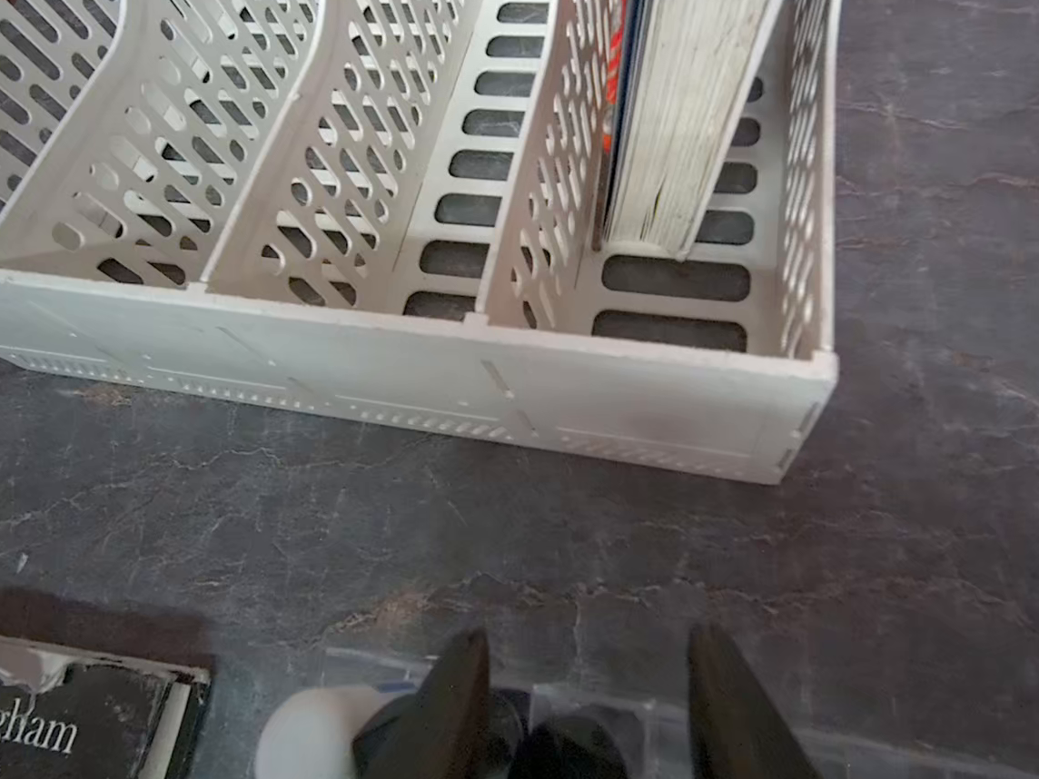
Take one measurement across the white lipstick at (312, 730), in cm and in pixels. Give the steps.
Physical span ≈ 1.7 cm
Endpoints: (276, 708), (352, 755)
Span in pixels = √((352 − 276)² + (755 − 708)²) = 89 px
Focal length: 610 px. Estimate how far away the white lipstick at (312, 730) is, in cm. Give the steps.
Depth = focal length × physical span ÷ span in pixels = 610 × 1.7 ÷ 89 = 11.7 cm
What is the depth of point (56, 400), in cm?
26.4
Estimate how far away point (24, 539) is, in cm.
23.8
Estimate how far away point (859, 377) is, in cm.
21.7
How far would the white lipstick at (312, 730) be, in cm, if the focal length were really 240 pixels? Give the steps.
Depth = focal length × physical span ÷ span in pixels = 240 × 1.7 ÷ 89 = 4.6 cm
